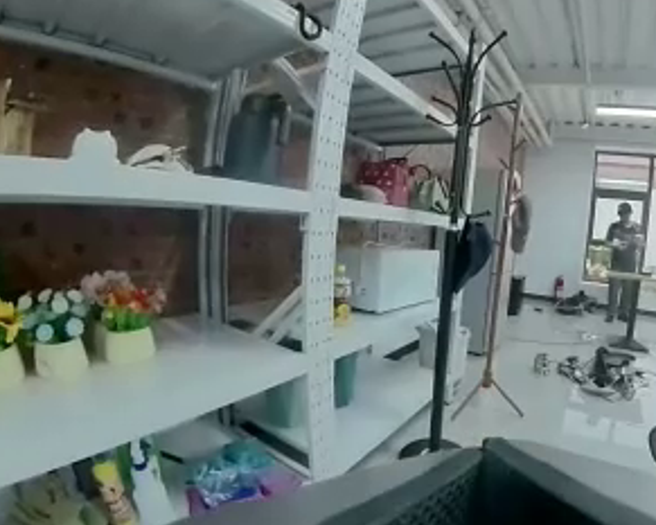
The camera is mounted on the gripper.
What depth does the camera see the spot at x=526, y=32 at, in feet? Return JSON.
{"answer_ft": 7.7}
quick q: the spot at x=242, y=89 farther from cam than the spot at x=458, y=381? Return JSON.
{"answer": false}
Tell me how much more distant the spot at x=454, y=3 is than the spot at x=458, y=415. I need it in feet. Return JSON.
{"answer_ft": 1.0}
Say the depth of the spot at x=555, y=422. I need it in feet. Return JSON.
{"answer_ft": 4.4}
Depth of the spot at x=526, y=264 from the viewer, in feet? Return JSON.
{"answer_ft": 14.8}
